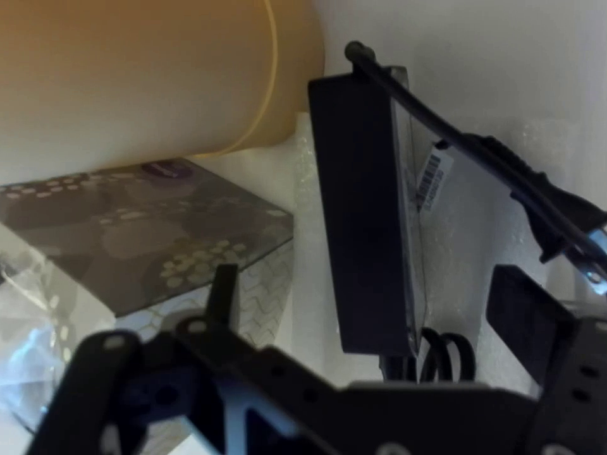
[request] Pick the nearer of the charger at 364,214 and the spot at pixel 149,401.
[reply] spot at pixel 149,401
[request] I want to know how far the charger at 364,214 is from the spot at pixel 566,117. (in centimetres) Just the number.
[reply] 9.3
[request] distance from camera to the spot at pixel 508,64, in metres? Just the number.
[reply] 0.191
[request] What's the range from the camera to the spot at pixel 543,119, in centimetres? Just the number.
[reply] 19.0
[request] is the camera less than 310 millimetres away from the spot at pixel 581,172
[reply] Yes
